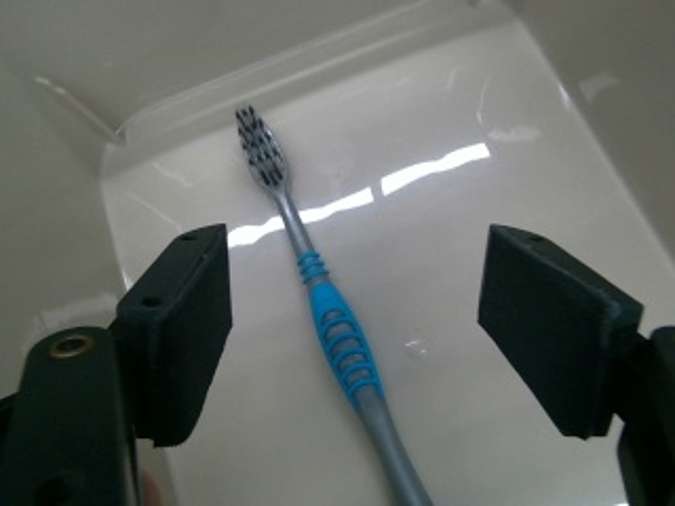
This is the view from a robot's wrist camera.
estimated depth of the point at (429, 268)	15.3cm.
distance from camera to the point at (642, 108)	13.6cm.
the toothbrush at (328, 317) camera distance	14.1cm.
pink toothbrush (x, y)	Pink toothbrush not visible.
